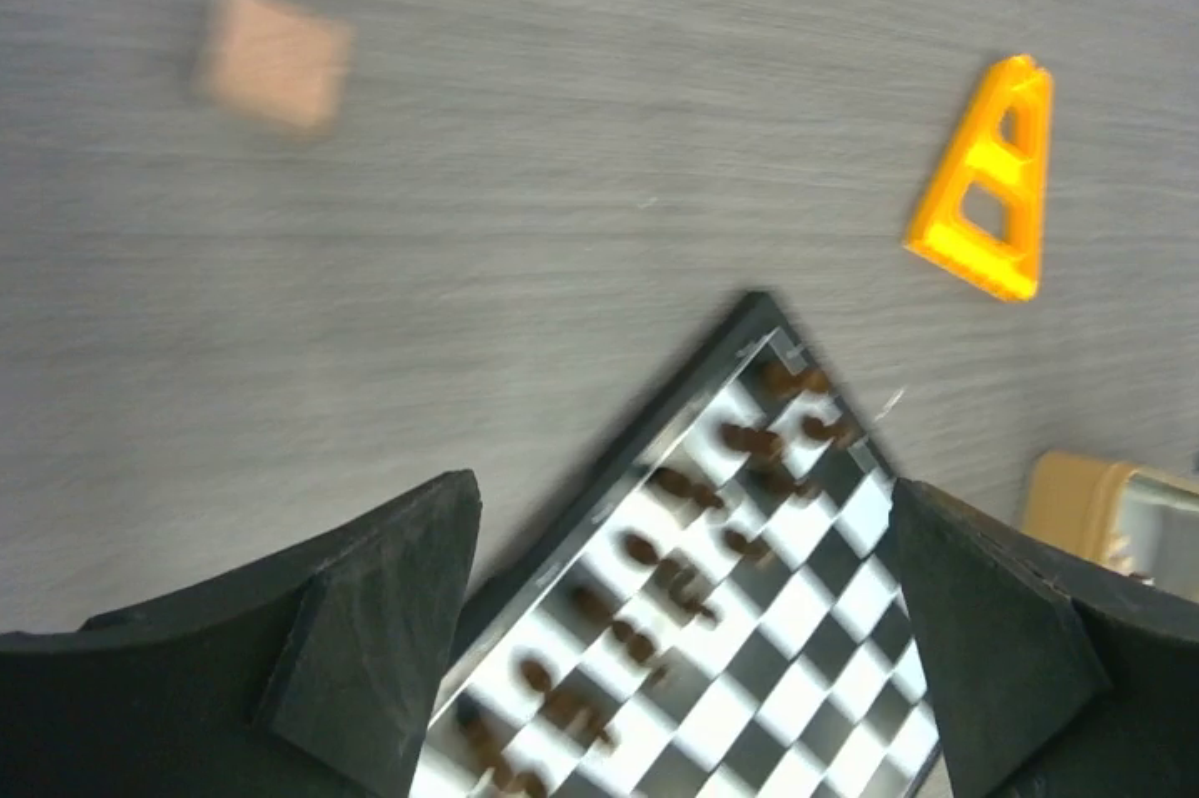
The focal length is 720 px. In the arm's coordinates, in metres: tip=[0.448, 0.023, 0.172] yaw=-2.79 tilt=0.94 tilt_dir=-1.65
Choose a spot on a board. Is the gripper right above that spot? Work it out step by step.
Board: at (790, 650)
Spot straight below the gripper: (487, 429)
Gap right in the picture ≈ 0.142 m
Gap up in the picture ≈ -0.114 m
Picture right, in the arm's axes = (cos(yaw), sin(yaw)) = (cos(-2.79), sin(-2.79)) = (-0.939, -0.344)
Picture up, in the arm's axes = (-sin(yaw), cos(yaw)) = (0.344, -0.939)
Move = gap right × picture right + gap up × picture up = 0.142 × (-0.939, -0.344) + (-0.114) × (0.344, -0.939) = (-0.173, 0.058) m
Goal = tip + move = (0.448, 0.023) + (-0.173, 0.058) = (0.275, 0.081) m
Length of the move = √((-0.173)² + 0.058²) = 0.182 m
Lined up (within 0.02 m)? 0.182 ≥ 0.02, so no
